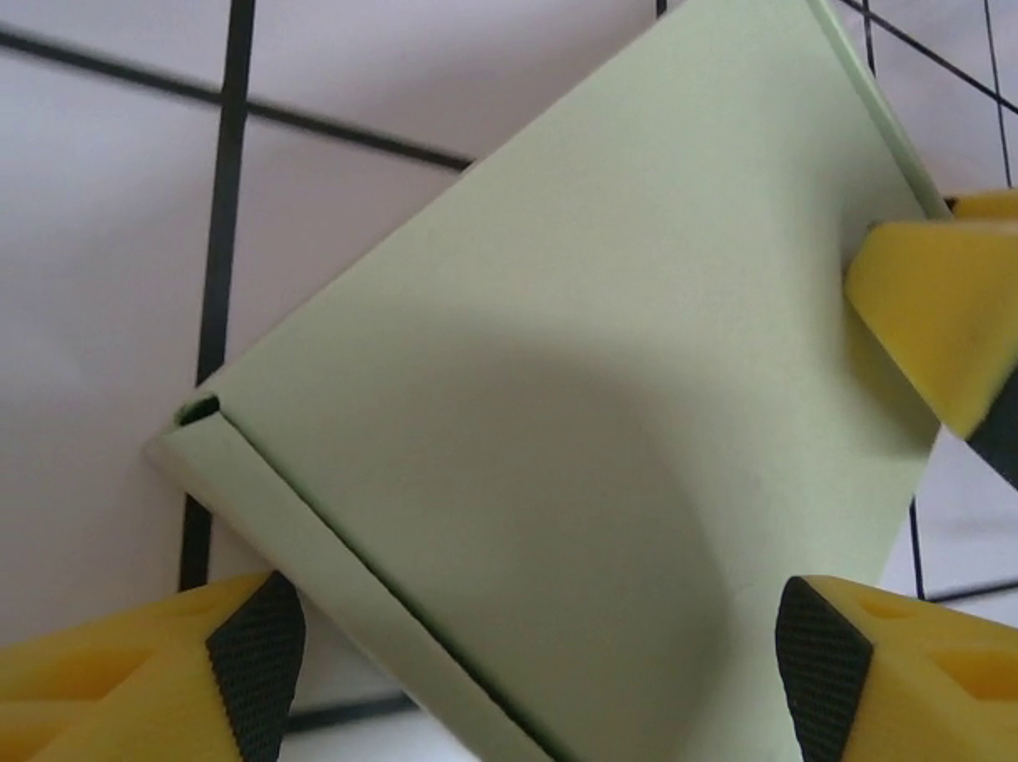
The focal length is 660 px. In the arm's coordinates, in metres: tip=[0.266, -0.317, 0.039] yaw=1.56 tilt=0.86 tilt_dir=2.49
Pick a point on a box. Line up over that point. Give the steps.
Box: pixel (569, 410)
Where the gripper would land: (541, 605)
Gap right in the image ≈ -0.003 m
Gap up in the image ≈ 0.026 m
Image right, in the arm's axes = (cos(yaw), sin(yaw)) = (cos(1.56), sin(1.56)) = (0.011, 1.000)
Image up, in the arm's axes = (-sin(yaw), cos(yaw)) = (-1.000, 0.011)
Move = gap right * image right + gap up * image up = -0.003 * (0.011, 1.000) + 0.026 * (-1.000, 0.011) = (-0.026, -0.003) m
New position = tip + move = (0.266, -0.317) + (-0.026, -0.003) = (0.240, -0.320) m
Length of the move = sqrt((-0.026)^2 + (-0.003)^2) = 0.026 m
Lined up already (within 0.02 m)? 0.026 >= 0.02, so no
